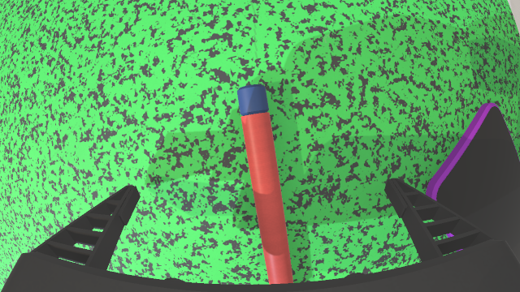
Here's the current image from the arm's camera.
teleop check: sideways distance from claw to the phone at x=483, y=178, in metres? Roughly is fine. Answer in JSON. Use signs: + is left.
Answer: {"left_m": -0.12}
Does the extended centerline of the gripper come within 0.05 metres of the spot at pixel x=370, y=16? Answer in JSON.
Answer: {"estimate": false}
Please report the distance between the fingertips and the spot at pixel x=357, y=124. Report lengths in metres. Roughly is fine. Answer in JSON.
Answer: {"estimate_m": 0.05}
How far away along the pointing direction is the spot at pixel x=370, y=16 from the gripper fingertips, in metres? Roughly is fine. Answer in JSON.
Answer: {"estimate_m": 0.04}
